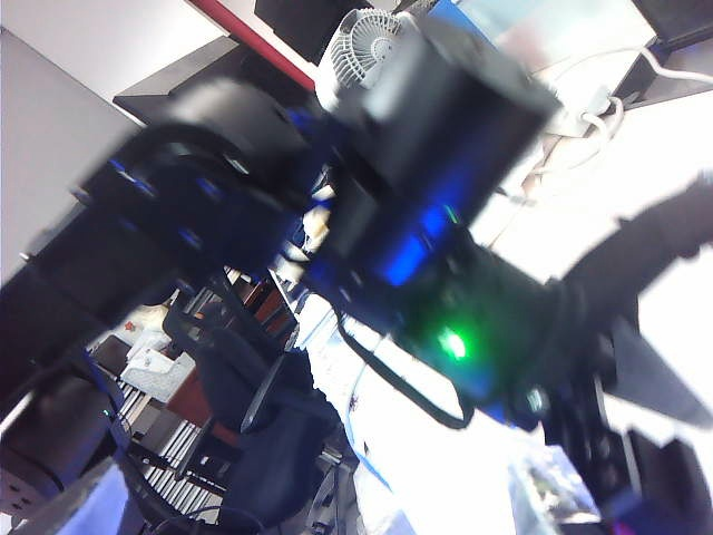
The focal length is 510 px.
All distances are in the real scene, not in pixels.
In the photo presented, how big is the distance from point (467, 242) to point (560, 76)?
2.107 feet

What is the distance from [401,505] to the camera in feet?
1.481

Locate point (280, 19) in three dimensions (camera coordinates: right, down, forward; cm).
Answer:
(-26.5, -78.7, 162.6)

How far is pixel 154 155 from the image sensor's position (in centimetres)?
17.5

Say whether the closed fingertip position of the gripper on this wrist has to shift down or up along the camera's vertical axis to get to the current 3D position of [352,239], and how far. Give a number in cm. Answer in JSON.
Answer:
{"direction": "up", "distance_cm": 4.7}

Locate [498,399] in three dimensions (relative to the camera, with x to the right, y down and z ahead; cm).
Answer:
(5.2, 5.1, 19.3)

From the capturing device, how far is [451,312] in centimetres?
18.8

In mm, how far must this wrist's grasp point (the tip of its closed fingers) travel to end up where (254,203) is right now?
102

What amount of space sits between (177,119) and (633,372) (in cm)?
22.2

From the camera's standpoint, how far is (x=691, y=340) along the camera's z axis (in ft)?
1.020

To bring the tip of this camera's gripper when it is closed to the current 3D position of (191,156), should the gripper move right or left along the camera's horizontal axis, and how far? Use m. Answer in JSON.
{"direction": "left", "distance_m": 0.050}

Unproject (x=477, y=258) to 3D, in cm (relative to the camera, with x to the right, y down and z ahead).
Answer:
(4.3, -0.3, 19.2)

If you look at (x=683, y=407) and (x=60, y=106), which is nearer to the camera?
(x=683, y=407)

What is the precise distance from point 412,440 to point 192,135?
1.312 ft

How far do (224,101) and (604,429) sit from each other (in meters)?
0.170

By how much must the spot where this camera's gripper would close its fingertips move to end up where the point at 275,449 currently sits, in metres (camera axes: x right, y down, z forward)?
(-0.278, 0.566, 1.573)

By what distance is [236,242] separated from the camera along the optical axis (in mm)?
184

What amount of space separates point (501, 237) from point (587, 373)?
42.4 cm

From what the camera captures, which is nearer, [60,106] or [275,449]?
[275,449]

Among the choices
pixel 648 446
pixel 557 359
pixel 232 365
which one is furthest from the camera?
pixel 232 365

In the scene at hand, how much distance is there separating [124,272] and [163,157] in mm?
60

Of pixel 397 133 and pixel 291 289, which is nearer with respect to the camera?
pixel 397 133

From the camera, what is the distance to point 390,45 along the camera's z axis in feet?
3.168

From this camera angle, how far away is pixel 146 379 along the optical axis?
9.396ft

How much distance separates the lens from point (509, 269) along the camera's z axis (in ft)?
0.640

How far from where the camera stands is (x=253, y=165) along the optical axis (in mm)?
178

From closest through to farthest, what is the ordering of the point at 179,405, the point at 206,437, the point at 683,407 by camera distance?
1. the point at 683,407
2. the point at 206,437
3. the point at 179,405
